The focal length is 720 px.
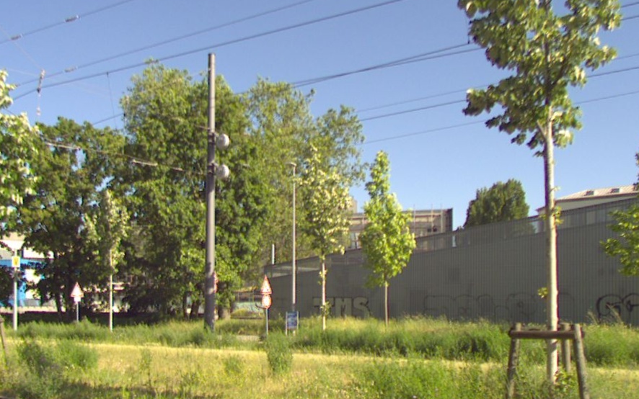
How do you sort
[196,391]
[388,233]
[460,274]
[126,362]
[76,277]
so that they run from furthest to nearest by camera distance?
[76,277], [460,274], [388,233], [126,362], [196,391]

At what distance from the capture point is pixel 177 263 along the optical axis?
45350mm

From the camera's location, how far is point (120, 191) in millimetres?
47123

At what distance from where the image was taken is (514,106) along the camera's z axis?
7422 mm

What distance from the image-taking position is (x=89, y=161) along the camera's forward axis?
5655 centimetres

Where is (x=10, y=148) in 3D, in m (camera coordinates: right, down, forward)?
(-5.89, -0.97, 13.32)

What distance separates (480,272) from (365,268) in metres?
7.23

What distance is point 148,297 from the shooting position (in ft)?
178

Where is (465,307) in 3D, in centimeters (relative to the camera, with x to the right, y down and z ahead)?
(799, 589, 4063)

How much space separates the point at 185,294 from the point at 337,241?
82.6ft

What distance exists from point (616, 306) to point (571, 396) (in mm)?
31394

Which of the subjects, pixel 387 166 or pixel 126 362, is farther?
pixel 387 166

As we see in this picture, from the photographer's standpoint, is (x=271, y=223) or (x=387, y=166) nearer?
(x=387, y=166)

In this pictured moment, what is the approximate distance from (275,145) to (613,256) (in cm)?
2954

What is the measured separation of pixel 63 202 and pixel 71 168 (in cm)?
345

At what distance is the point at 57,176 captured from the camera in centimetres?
5180

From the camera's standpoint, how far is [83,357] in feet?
42.8

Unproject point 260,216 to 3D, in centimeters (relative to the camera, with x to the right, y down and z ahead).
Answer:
(-388, 107, 4725)

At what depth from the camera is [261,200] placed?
47.2 metres

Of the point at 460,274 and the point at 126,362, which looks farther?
the point at 460,274

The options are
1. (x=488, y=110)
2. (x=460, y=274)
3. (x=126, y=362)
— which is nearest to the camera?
(x=488, y=110)

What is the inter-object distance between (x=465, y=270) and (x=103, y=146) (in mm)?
29133

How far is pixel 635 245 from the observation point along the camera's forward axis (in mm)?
30419
